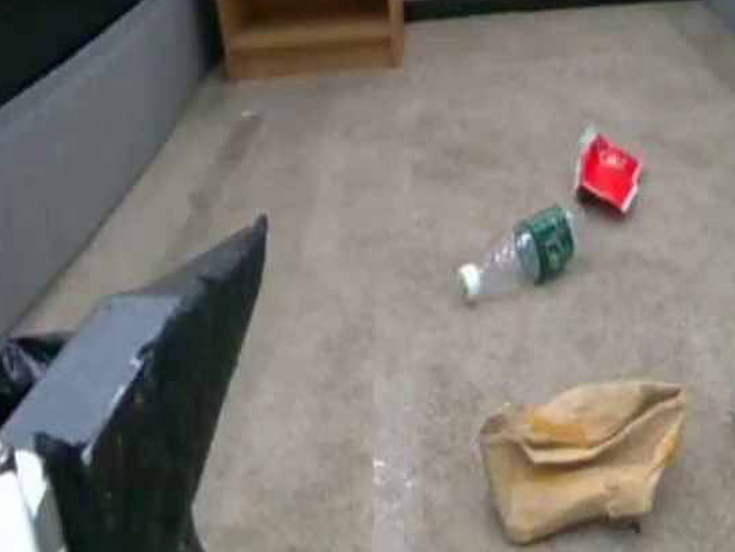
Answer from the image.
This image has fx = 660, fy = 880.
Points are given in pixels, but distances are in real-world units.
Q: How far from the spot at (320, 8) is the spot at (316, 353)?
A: Around 42.6 inches
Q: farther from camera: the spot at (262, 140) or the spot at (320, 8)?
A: The spot at (320, 8)
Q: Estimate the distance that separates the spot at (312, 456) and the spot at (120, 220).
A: Around 23.7 inches
